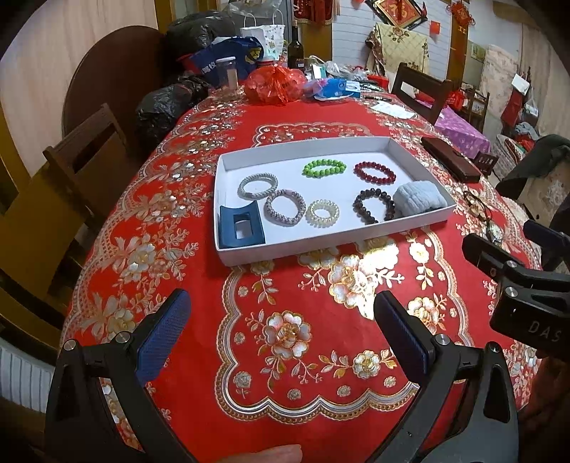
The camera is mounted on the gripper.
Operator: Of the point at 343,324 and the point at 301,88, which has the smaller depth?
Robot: point at 343,324
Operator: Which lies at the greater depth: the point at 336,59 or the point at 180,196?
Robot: point at 336,59
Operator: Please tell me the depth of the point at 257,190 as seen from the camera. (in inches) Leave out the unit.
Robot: 13.1
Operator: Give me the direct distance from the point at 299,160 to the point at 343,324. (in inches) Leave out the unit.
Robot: 11.4
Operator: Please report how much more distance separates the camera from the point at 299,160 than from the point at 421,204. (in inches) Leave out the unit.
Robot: 5.7
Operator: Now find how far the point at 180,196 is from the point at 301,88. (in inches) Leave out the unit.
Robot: 22.6
